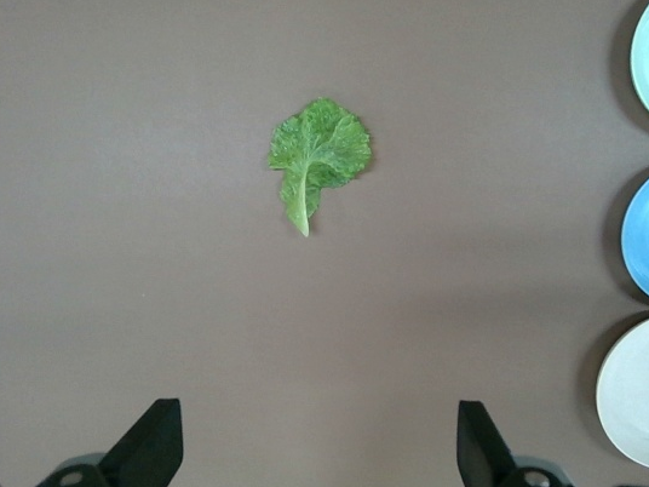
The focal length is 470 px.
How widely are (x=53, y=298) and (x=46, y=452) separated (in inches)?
9.18

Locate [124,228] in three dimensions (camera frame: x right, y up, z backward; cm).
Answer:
(-27.0, 2.0, -64.6)

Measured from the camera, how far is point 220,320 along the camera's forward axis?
65.3 centimetres

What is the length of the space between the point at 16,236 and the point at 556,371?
76.4 centimetres

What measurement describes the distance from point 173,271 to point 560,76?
1.857 feet

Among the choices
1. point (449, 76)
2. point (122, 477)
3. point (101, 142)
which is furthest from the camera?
point (101, 142)

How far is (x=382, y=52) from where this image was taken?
23.32 inches

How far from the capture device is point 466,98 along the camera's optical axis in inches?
23.28

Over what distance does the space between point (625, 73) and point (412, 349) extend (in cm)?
45.0

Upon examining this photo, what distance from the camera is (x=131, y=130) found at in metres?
0.629

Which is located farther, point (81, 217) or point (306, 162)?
point (81, 217)

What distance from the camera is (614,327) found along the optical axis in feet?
2.012

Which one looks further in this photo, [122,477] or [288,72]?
[288,72]

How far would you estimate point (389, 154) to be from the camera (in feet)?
1.994

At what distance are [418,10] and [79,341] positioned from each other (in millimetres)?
636

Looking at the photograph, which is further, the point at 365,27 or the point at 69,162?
the point at 69,162

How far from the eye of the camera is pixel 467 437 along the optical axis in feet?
0.439

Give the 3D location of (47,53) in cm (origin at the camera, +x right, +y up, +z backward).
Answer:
(-35.7, 24.5, -62.4)

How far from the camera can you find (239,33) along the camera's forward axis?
60.3 cm

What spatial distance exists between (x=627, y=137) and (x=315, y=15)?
429mm

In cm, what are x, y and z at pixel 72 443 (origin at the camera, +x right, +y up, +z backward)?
(-36.7, -29.2, -69.4)

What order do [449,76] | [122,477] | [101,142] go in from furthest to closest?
[101,142]
[449,76]
[122,477]

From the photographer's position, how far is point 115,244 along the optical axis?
0.650 meters
